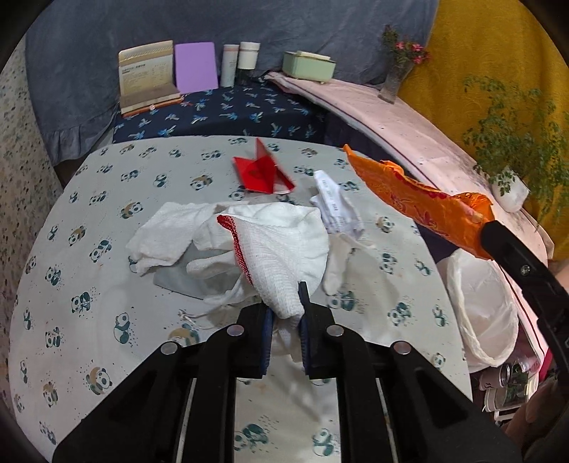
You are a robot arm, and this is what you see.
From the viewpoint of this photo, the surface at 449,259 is 0.289m away.
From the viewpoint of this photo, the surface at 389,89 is 0.845m away.
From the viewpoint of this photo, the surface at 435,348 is 0.201m away.
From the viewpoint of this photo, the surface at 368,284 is 0.248m away.
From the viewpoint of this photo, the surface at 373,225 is 0.316m away.
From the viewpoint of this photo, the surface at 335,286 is 0.237m away.
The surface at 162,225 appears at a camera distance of 0.229m.
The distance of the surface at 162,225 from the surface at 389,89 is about 1.156m.
